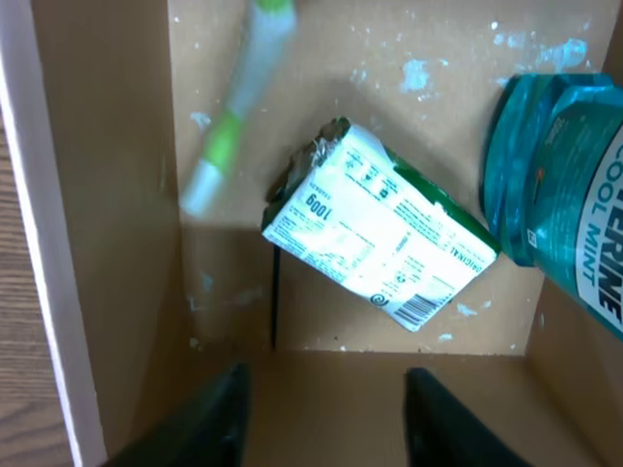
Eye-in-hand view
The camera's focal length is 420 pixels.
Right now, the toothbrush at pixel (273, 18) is 5.5 in from the gripper tips.
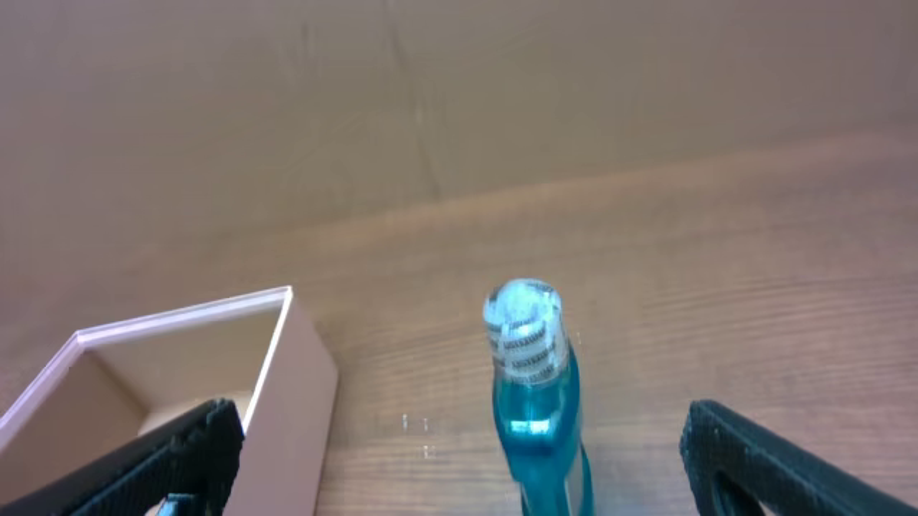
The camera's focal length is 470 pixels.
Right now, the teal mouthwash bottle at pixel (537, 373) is 3.8 in from the gripper tips.
